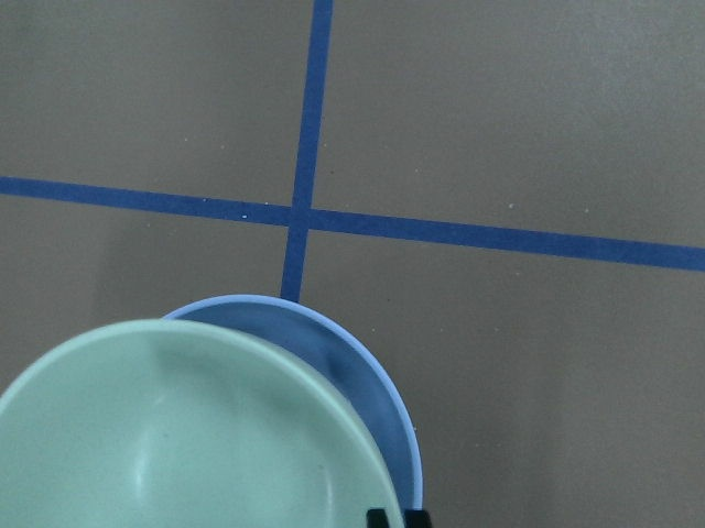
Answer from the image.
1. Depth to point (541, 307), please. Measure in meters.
0.226 meters
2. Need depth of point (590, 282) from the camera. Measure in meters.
0.223 meters
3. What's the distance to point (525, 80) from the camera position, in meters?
0.231 meters
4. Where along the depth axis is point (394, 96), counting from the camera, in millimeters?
242 millimeters
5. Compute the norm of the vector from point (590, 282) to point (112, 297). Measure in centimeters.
23.4 centimeters
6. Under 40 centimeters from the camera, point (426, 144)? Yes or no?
yes
